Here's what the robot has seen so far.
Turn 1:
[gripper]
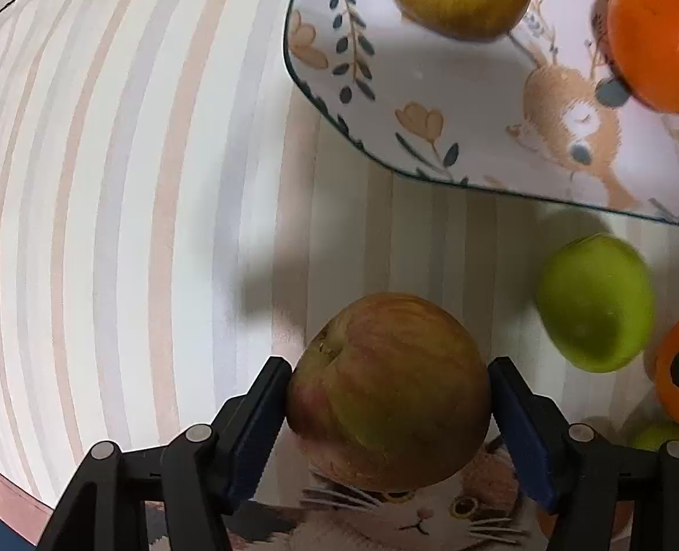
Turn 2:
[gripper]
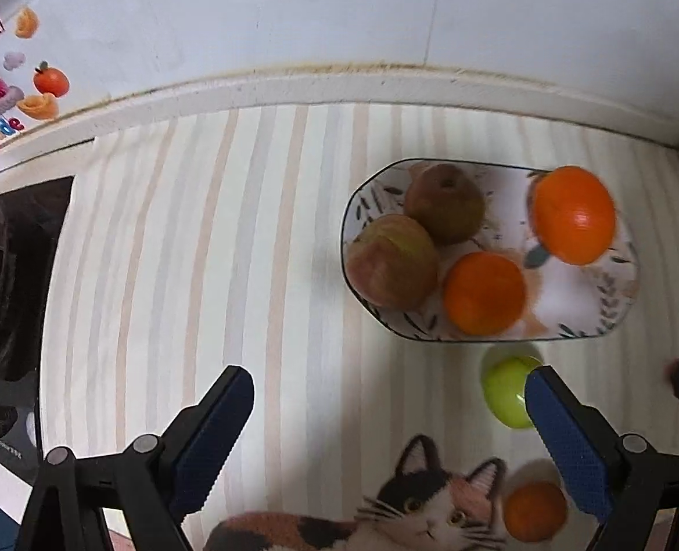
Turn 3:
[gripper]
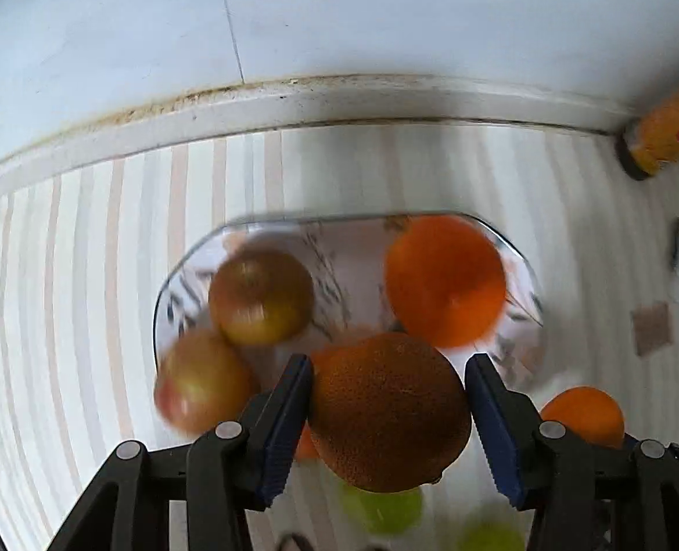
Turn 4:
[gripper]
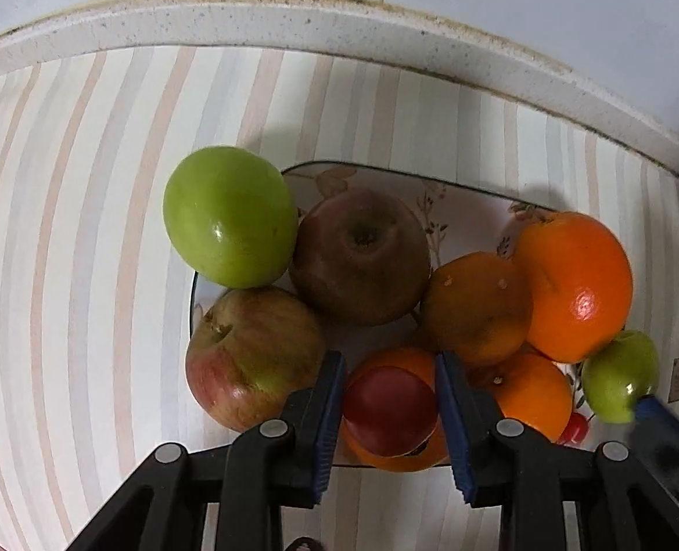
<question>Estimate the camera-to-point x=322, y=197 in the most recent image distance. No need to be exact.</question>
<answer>18 cm</answer>
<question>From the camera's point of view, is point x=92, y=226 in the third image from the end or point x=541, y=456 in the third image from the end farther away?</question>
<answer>point x=92, y=226 in the third image from the end</answer>
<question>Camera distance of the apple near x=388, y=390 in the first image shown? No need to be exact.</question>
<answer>8 cm</answer>
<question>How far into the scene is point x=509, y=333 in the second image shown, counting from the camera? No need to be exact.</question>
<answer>25 cm</answer>
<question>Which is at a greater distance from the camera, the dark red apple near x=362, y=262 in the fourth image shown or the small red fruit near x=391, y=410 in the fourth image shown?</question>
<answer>the dark red apple</answer>
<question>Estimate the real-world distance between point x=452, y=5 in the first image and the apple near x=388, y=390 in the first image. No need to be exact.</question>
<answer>14 cm</answer>
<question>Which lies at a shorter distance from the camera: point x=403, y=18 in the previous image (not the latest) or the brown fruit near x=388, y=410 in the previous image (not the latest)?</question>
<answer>the brown fruit near x=388, y=410 in the previous image (not the latest)</answer>
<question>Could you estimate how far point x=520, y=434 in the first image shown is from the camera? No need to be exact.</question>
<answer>7 cm</answer>
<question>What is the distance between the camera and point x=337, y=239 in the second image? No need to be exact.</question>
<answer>30 cm</answer>
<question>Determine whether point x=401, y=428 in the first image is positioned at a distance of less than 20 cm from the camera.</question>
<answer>yep</answer>
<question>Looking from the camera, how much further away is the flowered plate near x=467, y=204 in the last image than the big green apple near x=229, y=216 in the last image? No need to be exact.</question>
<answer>7 cm</answer>
